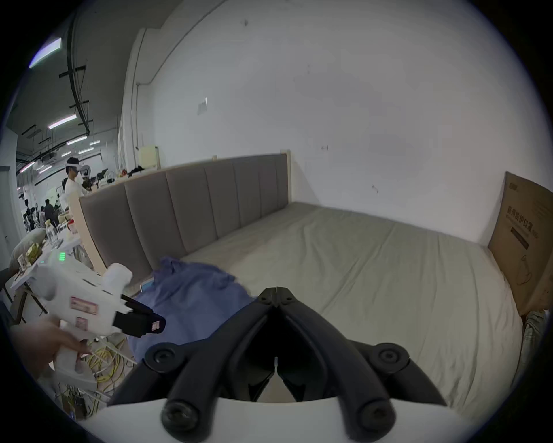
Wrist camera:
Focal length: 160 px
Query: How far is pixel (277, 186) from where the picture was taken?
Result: 101.0 centimetres.
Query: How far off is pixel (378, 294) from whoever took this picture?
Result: 37.3 centimetres.
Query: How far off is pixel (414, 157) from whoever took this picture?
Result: 62.4 centimetres.
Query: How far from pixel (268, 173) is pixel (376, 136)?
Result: 66.0 centimetres.
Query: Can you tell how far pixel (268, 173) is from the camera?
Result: 91.4 centimetres.
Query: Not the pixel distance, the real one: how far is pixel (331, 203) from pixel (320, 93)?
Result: 72.9 centimetres.
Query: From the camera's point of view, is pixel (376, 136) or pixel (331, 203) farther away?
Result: Pixel (331, 203).
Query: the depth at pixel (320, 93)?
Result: 78.4 centimetres.
